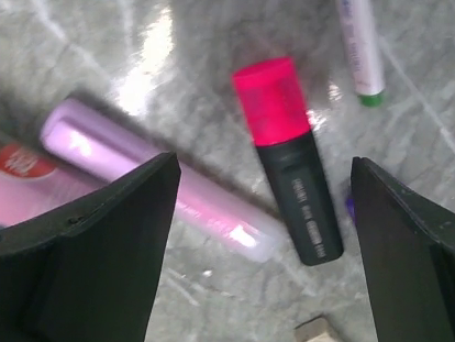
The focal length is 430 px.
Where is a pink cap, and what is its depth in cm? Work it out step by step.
Position in the image: (272, 97)
Edge pixels: (260, 63), (286, 141)
Span in pixels = √((286 - 260)² + (141 - 63)²) = 82 px
True span ≈ 3.4 cm
Distance = focal length × true span / span in pixels = 430 × 3.4 / 82 = 17.8 cm
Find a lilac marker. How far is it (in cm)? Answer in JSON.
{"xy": [82, 138], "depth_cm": 17.5}
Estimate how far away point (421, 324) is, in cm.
7.5
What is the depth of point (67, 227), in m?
0.083
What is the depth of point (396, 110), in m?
0.199
